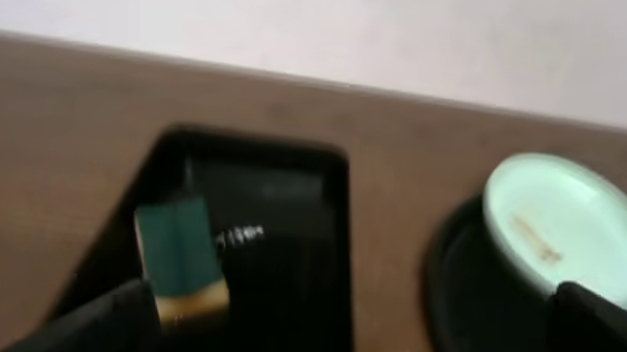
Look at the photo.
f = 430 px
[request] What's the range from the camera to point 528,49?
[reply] 23 inches.
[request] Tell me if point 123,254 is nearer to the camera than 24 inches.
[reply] Yep.
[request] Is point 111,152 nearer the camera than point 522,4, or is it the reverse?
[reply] Point 111,152.
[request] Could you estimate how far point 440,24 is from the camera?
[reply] 23 inches.
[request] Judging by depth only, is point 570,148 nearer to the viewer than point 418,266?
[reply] Nope.
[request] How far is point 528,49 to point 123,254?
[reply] 23 inches.
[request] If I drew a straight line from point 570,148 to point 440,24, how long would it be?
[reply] 10 inches.
